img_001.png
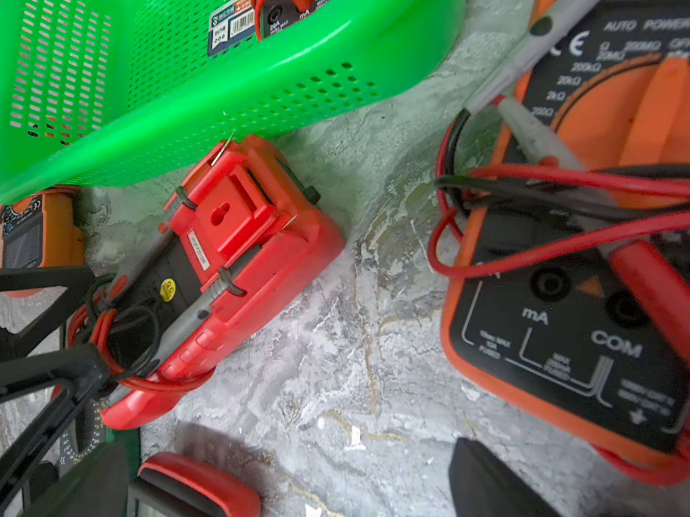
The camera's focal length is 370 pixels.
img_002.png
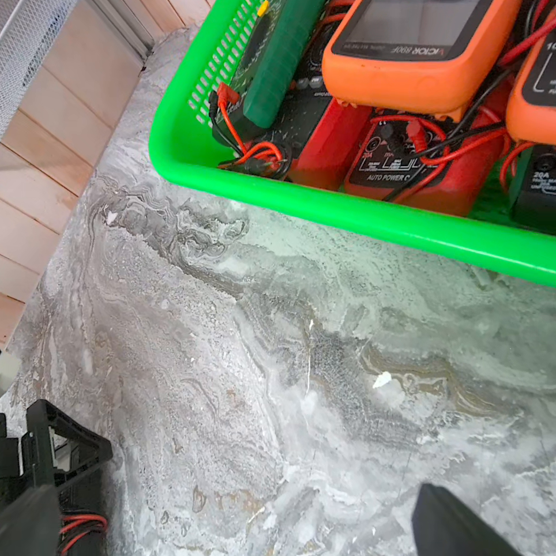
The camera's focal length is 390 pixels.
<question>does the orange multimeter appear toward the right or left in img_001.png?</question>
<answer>left</answer>
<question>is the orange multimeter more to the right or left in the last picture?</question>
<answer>right</answer>
